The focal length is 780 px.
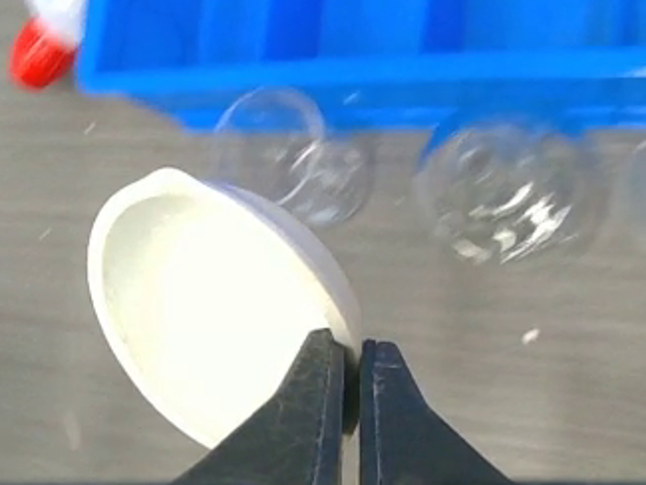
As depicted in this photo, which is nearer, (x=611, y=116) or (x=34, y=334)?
(x=611, y=116)

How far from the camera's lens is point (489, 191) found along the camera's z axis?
1.045 feet

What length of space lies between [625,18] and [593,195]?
8.5 cm

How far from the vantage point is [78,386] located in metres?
0.475

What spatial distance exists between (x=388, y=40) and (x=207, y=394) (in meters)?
0.287

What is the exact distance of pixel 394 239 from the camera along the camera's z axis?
0.401 metres

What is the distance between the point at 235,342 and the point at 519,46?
0.271 metres

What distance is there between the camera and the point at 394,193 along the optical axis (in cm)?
40.4

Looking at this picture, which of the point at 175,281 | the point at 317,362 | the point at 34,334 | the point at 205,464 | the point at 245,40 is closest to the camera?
the point at 205,464

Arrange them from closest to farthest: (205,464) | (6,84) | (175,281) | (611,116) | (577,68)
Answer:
(205,464)
(175,281)
(577,68)
(611,116)
(6,84)

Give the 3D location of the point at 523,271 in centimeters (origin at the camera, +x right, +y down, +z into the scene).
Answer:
(9.6, 1.4, 36.9)

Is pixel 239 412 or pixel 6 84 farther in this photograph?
pixel 6 84

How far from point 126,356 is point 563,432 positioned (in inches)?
9.57

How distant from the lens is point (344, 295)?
14.3 cm

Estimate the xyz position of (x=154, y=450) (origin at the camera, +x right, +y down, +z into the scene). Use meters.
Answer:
(-0.096, 0.118, 0.444)

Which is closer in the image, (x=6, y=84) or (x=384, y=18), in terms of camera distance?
(x=384, y=18)

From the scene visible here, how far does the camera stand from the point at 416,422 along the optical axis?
0.323 feet

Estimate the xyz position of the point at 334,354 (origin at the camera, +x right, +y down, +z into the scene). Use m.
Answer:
(0.002, 0.019, 0.132)

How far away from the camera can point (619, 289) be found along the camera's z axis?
0.348m

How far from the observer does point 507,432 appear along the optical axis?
1.180ft

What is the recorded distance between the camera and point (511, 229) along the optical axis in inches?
12.60

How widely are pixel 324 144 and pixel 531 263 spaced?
0.127 meters

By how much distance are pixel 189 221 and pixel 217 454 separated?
78 millimetres
